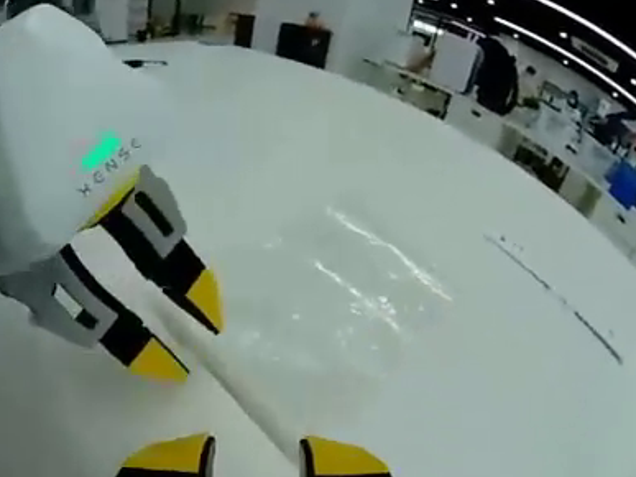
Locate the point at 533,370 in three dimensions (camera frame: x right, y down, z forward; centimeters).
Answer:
(21.6, 11.9, 27.3)

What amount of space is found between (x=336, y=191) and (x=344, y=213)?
0.157ft

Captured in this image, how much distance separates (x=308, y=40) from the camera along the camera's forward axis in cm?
237.6

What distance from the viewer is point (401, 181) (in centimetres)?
51.5

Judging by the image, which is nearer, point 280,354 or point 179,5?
point 280,354

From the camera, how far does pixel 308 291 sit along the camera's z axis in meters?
0.28

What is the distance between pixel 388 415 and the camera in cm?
20.7

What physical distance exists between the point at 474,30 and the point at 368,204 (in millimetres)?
5623

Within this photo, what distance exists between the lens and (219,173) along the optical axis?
1.310 ft

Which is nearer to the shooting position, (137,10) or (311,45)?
(311,45)

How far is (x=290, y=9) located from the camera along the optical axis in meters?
2.36

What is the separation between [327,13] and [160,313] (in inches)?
106.90

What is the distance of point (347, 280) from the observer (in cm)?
30.3

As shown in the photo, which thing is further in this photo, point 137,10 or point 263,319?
point 137,10

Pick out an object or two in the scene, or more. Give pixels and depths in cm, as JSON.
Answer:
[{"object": "bag", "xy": [385, 280], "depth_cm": 31.8}, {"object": "table", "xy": [516, 474], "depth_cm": 18.3}]

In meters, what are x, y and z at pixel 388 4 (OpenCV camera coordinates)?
(0.687, -1.969, 2.414)

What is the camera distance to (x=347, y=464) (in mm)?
82

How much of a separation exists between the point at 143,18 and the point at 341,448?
5956mm
